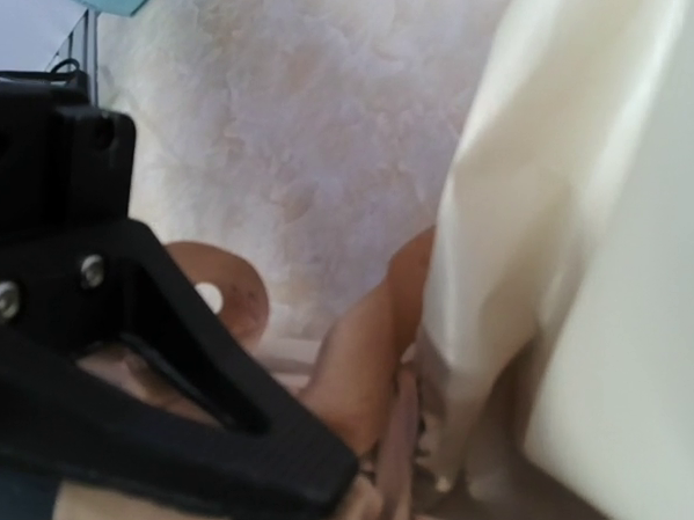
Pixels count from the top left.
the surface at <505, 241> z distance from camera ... 10 centimetres
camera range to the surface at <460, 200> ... 10 centimetres
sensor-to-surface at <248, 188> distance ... 26 centimetres
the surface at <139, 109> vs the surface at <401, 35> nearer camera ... the surface at <401, 35>
